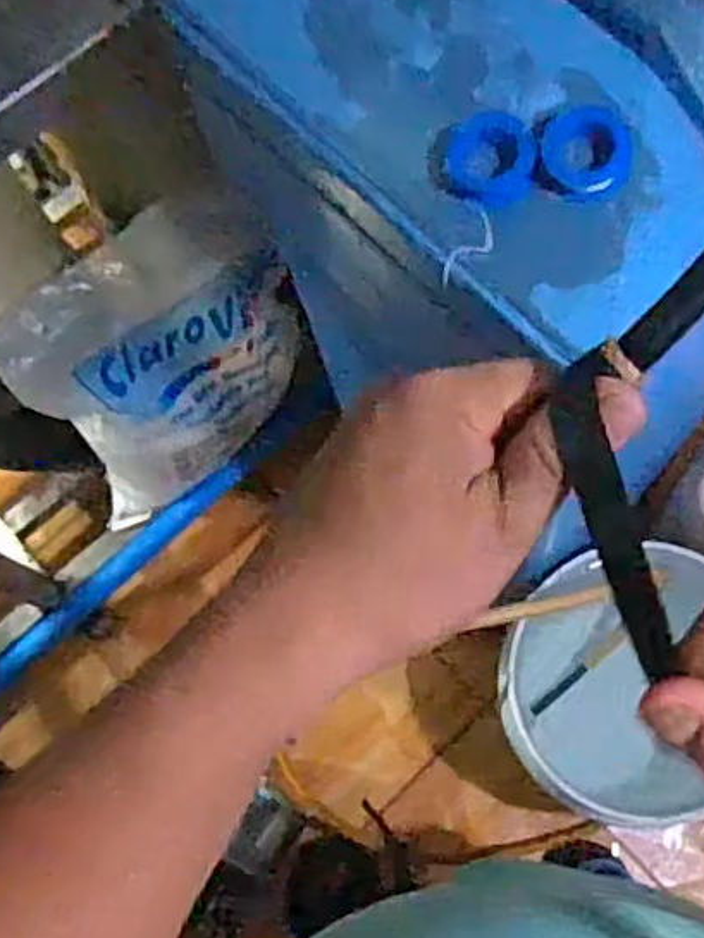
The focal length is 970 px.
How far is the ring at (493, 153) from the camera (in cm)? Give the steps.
Opposite edges: (439, 159), (536, 159)
Real span ≈ 5.2 cm
Apparent span = 536 − 439 = 97 px
Distance = focal length × real span / apparent span = 970 × 5.2 / 97 = 52.0 cm
